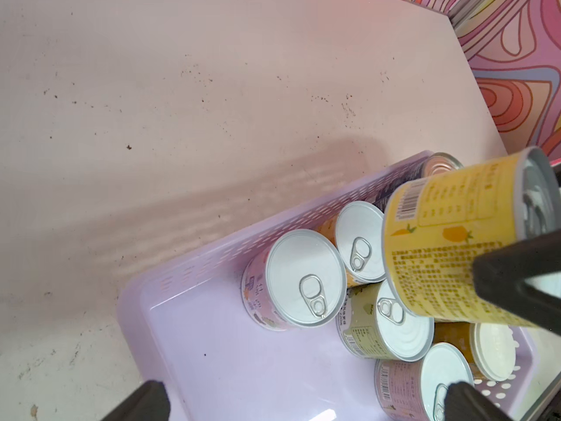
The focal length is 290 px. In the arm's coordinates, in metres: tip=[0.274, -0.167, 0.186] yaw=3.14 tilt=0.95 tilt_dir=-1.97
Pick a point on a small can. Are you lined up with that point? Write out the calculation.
Small can: pixel (293, 292)
Spot straight below the gripper: (204, 375)
Gap right in the image ≈ 0.050 m
Gap up in the image ≈ 0.055 m
Image right, in the arm's axes = (cos(yaw), sin(yaw)) = (cos(3.14), sin(3.14)) = (-1.000, 0.002)
Image up, in the arm's axes = (-sin(yaw), cos(yaw)) = (-0.002, -1.000)
Move = gap right * image right + gap up * image up = 0.050 * (-1.000, 0.002) + 0.055 * (-0.002, -1.000) = (-0.050, -0.055) m
Goal = tip + move = (0.274, -0.167) + (-0.050, -0.055) = (0.224, -0.222) m
Length of the move = sqrt((-0.050)^2 + (-0.055)^2) = 0.074 m
Lined up (within 0.02 m)? 0.074 >= 0.02, so no
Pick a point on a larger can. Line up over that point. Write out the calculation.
Larger can: pixel (456, 214)
Spot straight below the gripper: (204, 375)
Gap right in the image ≈ 0.069 m
Gap up in the image ≈ 0.068 m
Image right, in the arm's axes = (cos(yaw), sin(yaw)) = (cos(3.14), sin(3.14)) = (-1.000, 0.002)
Image up, in the arm's axes = (-sin(yaw), cos(yaw)) = (-0.002, -1.000)
Move = gap right * image right + gap up * image up = 0.069 * (-1.000, 0.002) + 0.068 * (-0.002, -1.000) = (-0.069, -0.068) m
Goal = tip + move = (0.274, -0.167) + (-0.069, -0.068) = (0.205, -0.235) m
Length of the move = sqrt((-0.069)^2 + (-0.068)^2) = 0.097 m
Lined up before the move (within 0.02 m)? 0.097 >= 0.02, so no
